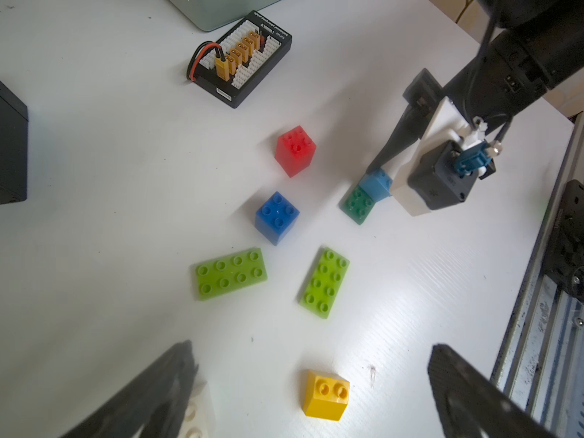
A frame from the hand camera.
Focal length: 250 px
Which way, left or right, should the view swing so the shot moves off the lime brick at pixel x=231, y=272 and onto the yellow square brick at pixel x=326, y=402?
right

Which side of the gripper, from the camera's view, would an incorrect description put the lime brick at pixel x=231, y=272 on, left or right?
right

Suppose the image is a map with north at the top. Is the lime brick at pixel x=231, y=272 north of the yellow square brick at pixel x=326, y=402?
yes

